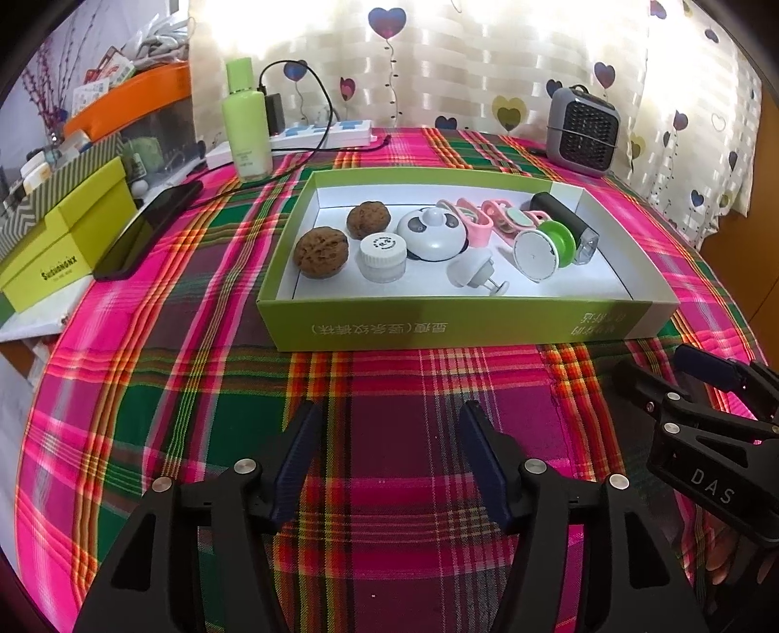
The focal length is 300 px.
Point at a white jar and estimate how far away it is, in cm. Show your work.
Pixel: (382, 253)
Endpoints: (357, 257), (406, 257)
Size in the image = 406 - 357 = 49 px
Actual size ~ 2.7 cm
Distance from the camera = focal length * actual size / size in the image = 300 * 2.7 / 49 = 16.5 cm
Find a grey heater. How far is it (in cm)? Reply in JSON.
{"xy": [583, 130], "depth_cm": 28.9}
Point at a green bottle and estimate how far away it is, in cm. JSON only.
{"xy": [244, 115], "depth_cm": 22.8}
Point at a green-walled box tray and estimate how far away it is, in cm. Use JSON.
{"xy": [350, 310], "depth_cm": 12.1}
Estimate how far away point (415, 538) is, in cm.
9.2
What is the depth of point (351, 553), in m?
0.088
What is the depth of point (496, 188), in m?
0.216
